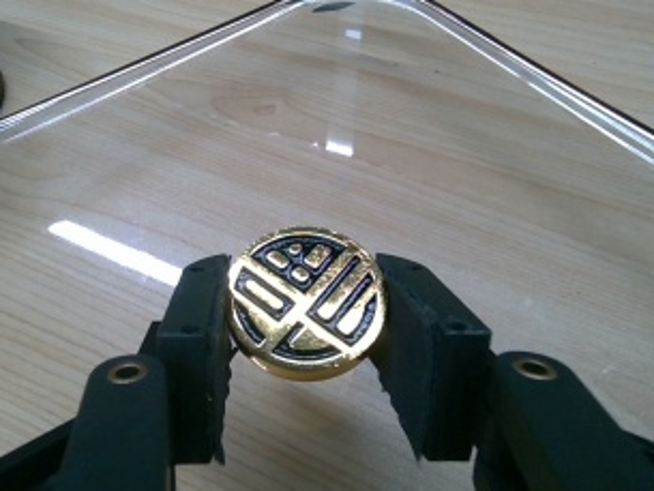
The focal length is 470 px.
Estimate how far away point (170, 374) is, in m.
0.073
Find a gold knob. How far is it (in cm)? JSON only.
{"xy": [305, 301], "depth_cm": 9.0}
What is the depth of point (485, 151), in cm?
17.8
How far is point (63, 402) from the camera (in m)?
0.137
